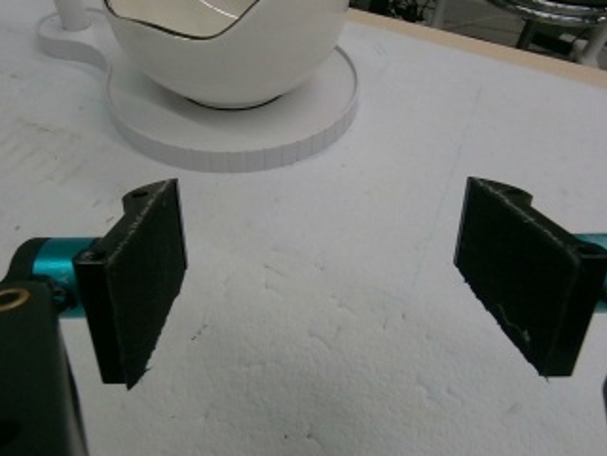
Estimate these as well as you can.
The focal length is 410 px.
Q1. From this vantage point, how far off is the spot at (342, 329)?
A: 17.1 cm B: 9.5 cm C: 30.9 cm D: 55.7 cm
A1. A: 17.1 cm

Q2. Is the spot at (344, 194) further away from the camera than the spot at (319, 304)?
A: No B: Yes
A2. B: Yes

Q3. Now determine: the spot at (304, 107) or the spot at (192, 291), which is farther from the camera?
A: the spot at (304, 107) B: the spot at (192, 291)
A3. A: the spot at (304, 107)

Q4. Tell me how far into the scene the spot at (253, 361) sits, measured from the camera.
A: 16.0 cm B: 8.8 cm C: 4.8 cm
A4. A: 16.0 cm

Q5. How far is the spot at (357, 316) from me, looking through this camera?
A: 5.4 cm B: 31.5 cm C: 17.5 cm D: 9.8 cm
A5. C: 17.5 cm

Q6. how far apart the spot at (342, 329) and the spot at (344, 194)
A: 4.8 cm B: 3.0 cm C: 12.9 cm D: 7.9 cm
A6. D: 7.9 cm

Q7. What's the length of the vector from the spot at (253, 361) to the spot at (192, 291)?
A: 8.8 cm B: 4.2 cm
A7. B: 4.2 cm

